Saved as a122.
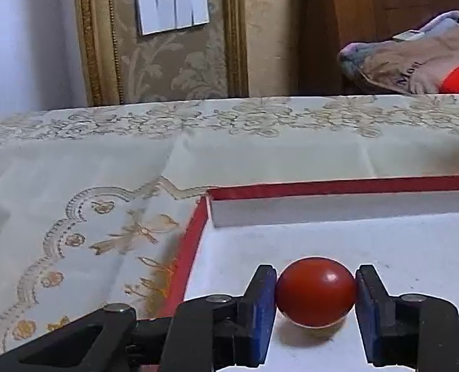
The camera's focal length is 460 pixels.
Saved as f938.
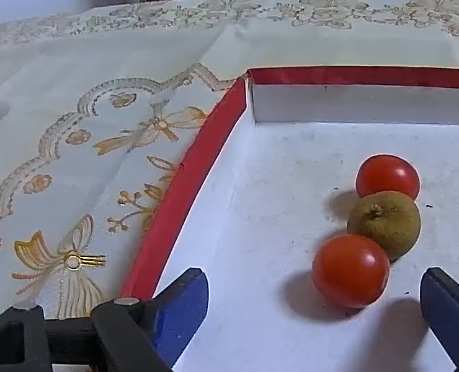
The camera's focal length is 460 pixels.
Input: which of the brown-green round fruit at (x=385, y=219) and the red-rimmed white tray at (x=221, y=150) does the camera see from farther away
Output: the red-rimmed white tray
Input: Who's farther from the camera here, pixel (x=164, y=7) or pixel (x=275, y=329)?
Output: pixel (x=164, y=7)
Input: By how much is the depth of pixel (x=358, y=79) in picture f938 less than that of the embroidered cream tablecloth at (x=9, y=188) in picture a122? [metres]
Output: 0.220 metres
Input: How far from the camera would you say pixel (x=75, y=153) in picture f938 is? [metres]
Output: 0.285 metres
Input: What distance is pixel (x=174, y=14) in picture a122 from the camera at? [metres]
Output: 0.954 metres
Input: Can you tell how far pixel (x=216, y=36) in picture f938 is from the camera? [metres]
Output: 0.423 metres
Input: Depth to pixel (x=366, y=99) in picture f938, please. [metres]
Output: 0.254 metres
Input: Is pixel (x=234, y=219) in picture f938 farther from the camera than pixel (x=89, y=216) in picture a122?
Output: no
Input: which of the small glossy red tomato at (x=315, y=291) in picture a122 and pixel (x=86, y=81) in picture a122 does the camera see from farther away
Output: pixel (x=86, y=81) in picture a122
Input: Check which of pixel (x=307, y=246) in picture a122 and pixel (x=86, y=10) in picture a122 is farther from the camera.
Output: pixel (x=86, y=10) in picture a122
